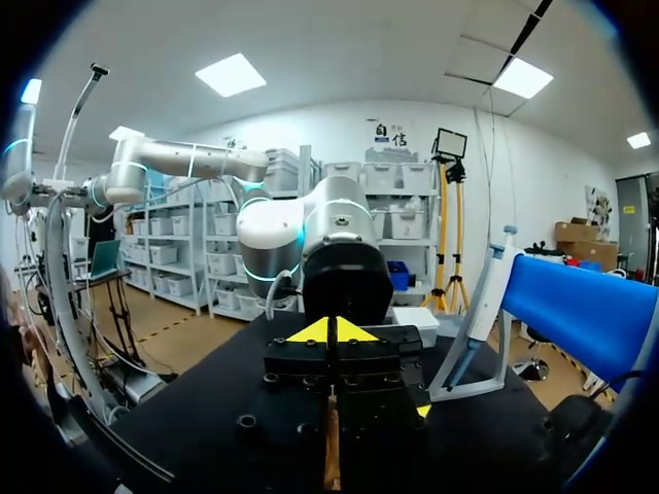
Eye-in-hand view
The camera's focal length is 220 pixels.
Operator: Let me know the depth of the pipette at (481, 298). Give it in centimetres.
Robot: 21.1 cm
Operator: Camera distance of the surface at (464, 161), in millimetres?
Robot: 2068 mm
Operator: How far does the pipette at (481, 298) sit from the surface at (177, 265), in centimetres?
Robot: 327.0 cm
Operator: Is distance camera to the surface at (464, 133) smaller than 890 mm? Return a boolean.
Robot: false
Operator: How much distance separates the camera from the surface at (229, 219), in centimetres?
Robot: 207.9 cm
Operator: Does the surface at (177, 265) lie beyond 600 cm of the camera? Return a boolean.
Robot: false
